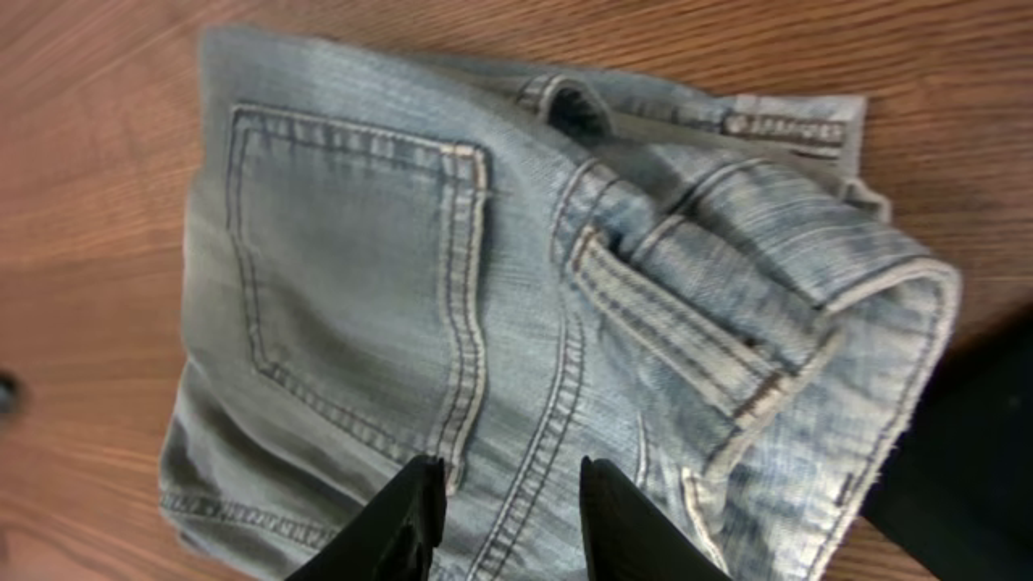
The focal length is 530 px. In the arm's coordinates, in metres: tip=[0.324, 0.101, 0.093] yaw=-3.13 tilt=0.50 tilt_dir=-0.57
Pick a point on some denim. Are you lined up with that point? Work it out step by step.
Denim: at (543, 265)
Spot straight below the gripper: (632, 343)
Error right in the picture ≈ -0.029 m
Error up in the picture ≈ 0.028 m
Picture right, in the arm's axes = (cos(yaw), sin(yaw)) = (cos(-3.13), sin(-3.13)) = (-1.000, -0.012)
Picture up, in the arm's axes = (-sin(yaw), cos(yaw)) = (0.012, -1.000)
Move = error right × picture right + error up × picture up = -0.029 × (-1.000, -0.012) + 0.028 × (0.012, -1.000) = (0.029, -0.028) m
Goal = tip + move = (0.324, 0.101) + (0.029, -0.028) = (0.353, 0.073) m
Length of the move = √(0.029² + (-0.028)²) = 0.040 m
Lined up (within 0.02 m)? 0.040 ≥ 0.02, so no
